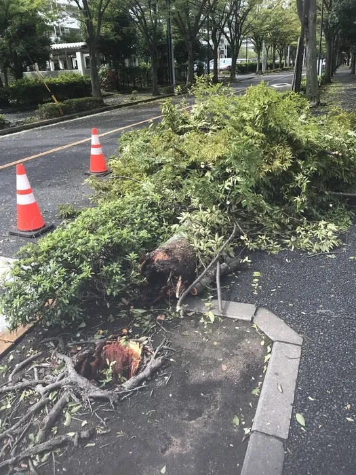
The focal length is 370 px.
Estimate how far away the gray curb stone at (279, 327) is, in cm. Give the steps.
Endpoints: (257, 308), (299, 345)
Actual size ≈ 40.2 cm
Apparent size = √((299 - 257)² + (345 - 308)²) = 56 px
Depth = focal length · actual size / apparent size = 370 · 40.2 / 56 = 265.6 cm
